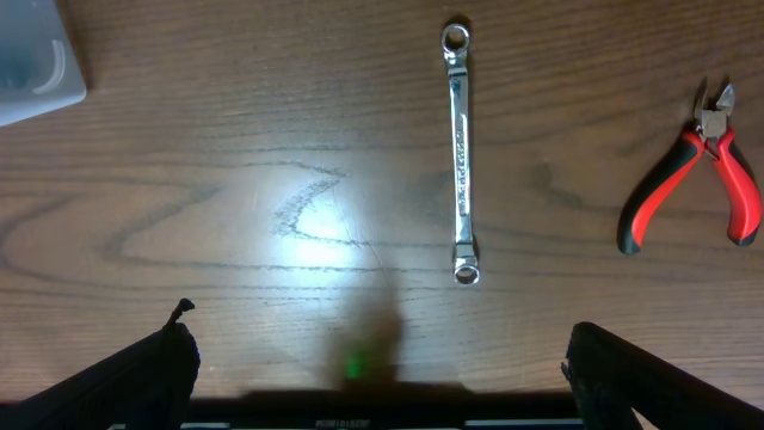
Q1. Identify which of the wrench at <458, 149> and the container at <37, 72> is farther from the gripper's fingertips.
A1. container

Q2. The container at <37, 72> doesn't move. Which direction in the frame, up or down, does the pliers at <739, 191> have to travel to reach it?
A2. up

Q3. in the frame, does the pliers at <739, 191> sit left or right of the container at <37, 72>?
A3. right

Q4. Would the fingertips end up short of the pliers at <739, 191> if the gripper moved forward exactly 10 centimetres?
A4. yes

